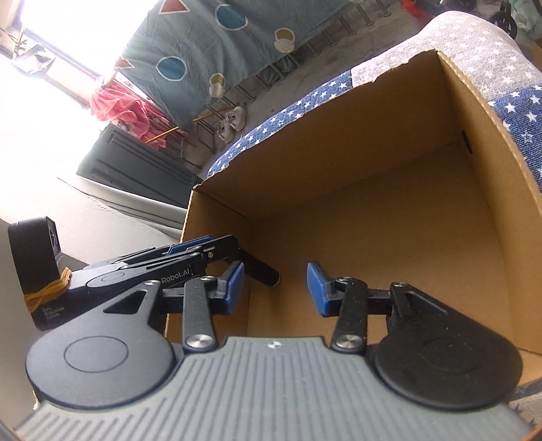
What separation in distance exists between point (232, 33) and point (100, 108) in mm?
1213

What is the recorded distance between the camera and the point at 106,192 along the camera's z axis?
3.340 feet

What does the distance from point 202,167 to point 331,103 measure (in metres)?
1.817

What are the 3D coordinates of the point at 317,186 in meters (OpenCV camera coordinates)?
(0.052, -0.026, 0.298)

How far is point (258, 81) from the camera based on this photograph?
172.1 centimetres

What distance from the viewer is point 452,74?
13.1 centimetres

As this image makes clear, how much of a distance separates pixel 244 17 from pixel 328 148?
1.517 metres

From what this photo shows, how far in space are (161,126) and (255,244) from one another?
6.593 ft

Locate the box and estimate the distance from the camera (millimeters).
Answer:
(338, 135), 229 millimeters

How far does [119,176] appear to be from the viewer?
1.138 meters

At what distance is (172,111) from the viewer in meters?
1.792

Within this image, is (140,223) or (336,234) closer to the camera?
(336,234)

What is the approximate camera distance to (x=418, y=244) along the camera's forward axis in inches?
8.22

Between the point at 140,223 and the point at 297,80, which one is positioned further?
the point at 297,80

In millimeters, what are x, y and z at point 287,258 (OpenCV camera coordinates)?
(17, 62, 310)

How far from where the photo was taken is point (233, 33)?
1331 mm

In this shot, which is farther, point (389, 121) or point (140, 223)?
point (140, 223)

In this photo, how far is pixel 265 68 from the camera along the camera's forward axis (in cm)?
158.6
